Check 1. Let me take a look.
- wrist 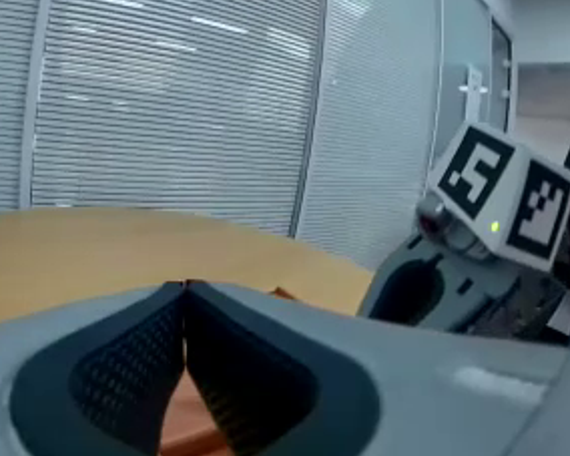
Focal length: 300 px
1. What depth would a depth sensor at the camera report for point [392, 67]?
1.536 metres
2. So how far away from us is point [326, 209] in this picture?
1.540 metres
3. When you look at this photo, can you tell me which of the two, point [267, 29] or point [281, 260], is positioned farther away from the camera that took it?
Point [267, 29]
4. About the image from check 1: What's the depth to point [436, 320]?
0.217 metres
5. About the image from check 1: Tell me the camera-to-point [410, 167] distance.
1.919 metres
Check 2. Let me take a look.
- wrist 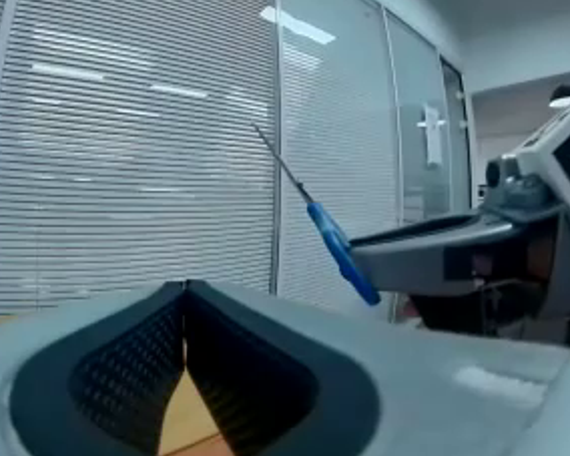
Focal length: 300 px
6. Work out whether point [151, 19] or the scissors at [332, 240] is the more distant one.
Point [151, 19]
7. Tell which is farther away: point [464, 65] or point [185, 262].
Point [464, 65]
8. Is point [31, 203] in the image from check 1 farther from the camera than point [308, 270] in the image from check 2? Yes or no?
No
